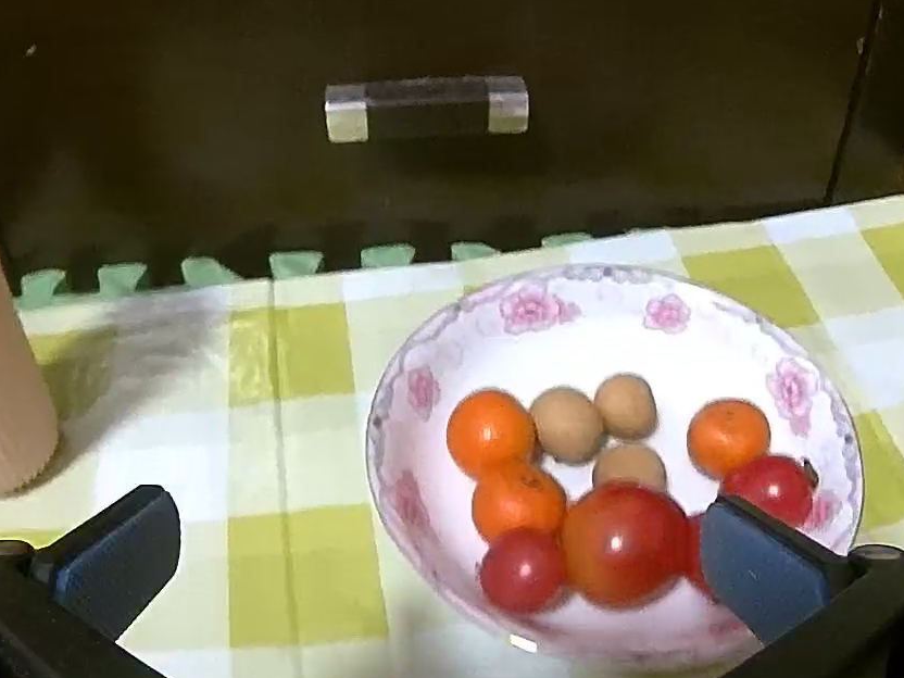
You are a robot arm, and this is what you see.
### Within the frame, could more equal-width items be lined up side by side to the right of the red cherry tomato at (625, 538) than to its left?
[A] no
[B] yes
[A]

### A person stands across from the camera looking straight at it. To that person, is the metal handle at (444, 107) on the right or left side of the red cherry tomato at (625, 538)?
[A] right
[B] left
[A]

